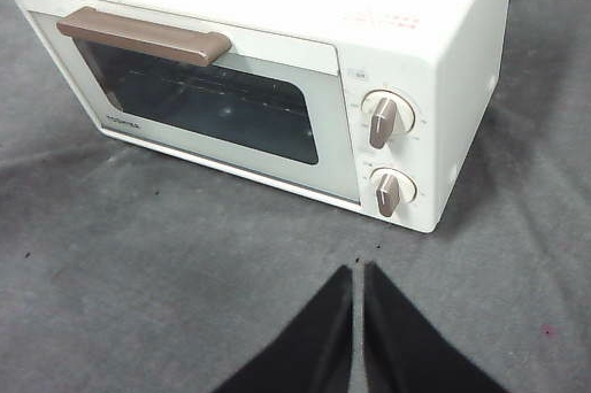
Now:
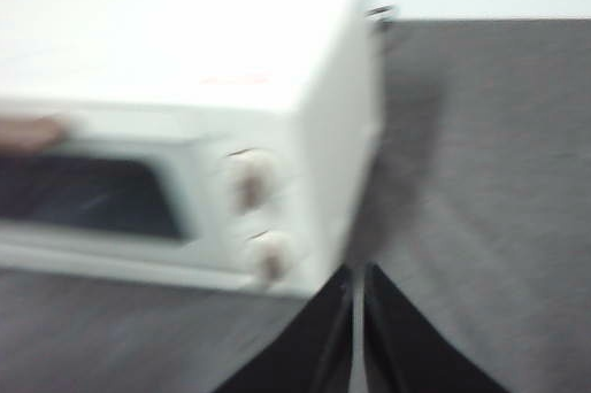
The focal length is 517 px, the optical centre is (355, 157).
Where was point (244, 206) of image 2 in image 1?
[372, 140]
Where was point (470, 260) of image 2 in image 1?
[577, 228]
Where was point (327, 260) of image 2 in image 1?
[442, 203]
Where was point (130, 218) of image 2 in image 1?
[261, 135]
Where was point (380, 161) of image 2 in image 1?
[494, 116]
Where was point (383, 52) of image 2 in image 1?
[509, 1]
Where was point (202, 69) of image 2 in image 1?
[355, 4]
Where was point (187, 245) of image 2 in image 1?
[309, 168]
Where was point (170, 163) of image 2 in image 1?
[312, 90]
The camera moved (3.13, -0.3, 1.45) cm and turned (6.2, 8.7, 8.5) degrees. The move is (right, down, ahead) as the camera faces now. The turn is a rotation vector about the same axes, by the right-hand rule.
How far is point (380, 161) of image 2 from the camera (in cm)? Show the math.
In image 1: (494, 116)
Lens distortion: small
With the camera's turn undone = (494, 116) rotated by (-6.2, -8.7, -8.5) degrees = (409, 159)
Shift in x = 409 - 380 = 29 px
Pixels from centre = 409 - 355 = 54 px
Depth = (focal length * move right - pixels from centre * move ahead) / shift = (517 * 3.13 - 54 * 1.45) / 29 = (1618.21 - 78.3) / 29 = 1539.91 / 29 = 53.1 cm
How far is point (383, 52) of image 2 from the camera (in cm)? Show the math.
In image 1: (509, 1)
Lens distortion: small
With the camera's turn undone = (509, 1) rotated by (-6.2, -8.7, -8.5) degrees = (405, 50)
Shift in x = 405 - 383 = 22 px
Pixels from centre = 405 - 355 = 50 px
Depth = (focal length * move right - pixels from centre * move ahead) / shift = (517 * 3.13 - 50 * 1.45) / 22 = (1618.21 - 72.5) / 22 = 1545.71 / 22 = 70.3 cm
